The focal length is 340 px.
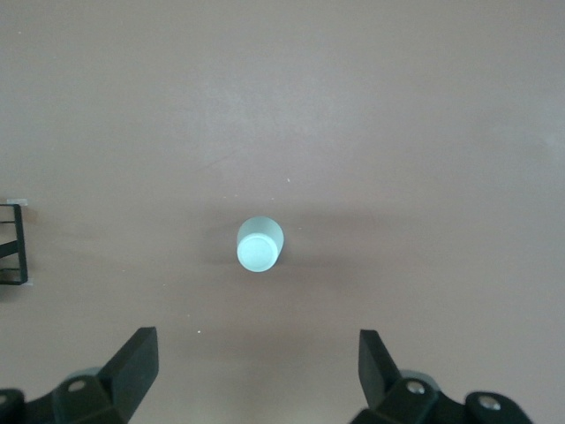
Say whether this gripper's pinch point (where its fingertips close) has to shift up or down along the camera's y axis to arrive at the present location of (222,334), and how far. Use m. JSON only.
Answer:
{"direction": "down", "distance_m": 0.147}

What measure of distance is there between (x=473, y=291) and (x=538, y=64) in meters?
0.373

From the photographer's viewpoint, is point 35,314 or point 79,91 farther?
point 35,314

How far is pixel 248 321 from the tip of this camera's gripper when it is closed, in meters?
0.437

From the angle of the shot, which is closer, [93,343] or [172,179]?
[172,179]

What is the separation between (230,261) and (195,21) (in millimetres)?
369

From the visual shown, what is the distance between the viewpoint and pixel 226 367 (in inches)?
23.38

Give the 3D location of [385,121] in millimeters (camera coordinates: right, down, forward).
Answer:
(156, -143, 530)

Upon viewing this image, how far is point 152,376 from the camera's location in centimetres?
14.6

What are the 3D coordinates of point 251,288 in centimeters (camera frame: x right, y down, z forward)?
(-5.6, 12.5, 57.1)

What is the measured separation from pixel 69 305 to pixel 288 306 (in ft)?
1.209

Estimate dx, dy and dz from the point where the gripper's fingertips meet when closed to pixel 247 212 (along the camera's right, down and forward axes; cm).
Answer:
(-4.9, -6.1, 38.6)

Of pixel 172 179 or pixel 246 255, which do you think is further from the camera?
pixel 172 179

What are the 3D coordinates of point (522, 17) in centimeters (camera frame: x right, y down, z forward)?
(35.7, -29.5, 50.9)

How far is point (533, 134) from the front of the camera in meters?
0.537

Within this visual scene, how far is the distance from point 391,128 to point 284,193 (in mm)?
196

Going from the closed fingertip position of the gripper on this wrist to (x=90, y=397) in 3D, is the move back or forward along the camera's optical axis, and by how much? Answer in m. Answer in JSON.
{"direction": "back", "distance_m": 0.061}

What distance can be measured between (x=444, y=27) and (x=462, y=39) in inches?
1.27

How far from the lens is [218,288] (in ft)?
1.869

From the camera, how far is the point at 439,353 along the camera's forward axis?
597 millimetres

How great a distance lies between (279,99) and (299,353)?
0.425 m

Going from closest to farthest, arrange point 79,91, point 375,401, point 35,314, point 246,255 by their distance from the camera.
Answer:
point 375,401
point 246,255
point 79,91
point 35,314

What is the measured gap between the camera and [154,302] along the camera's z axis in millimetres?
572

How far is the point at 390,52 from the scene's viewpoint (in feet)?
1.684

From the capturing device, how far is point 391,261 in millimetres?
567

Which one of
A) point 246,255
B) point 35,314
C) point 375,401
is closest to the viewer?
point 375,401

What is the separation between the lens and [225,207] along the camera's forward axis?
1.795ft
